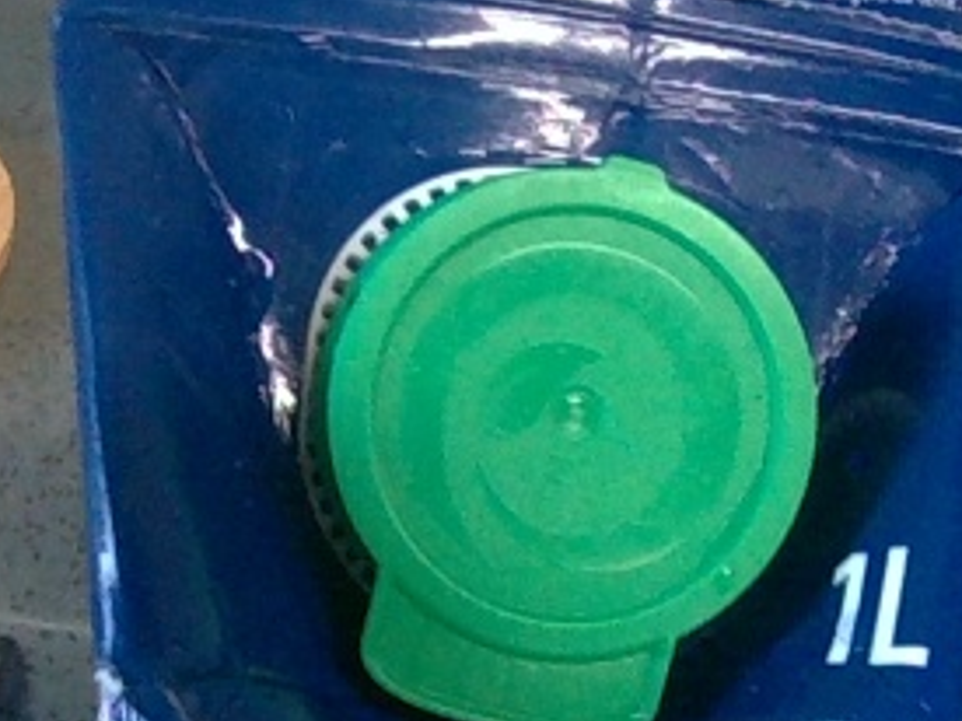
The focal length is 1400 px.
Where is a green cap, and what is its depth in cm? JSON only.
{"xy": [568, 362], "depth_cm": 7.8}
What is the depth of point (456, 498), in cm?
7.8
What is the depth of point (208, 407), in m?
0.081
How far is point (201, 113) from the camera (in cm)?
8.2
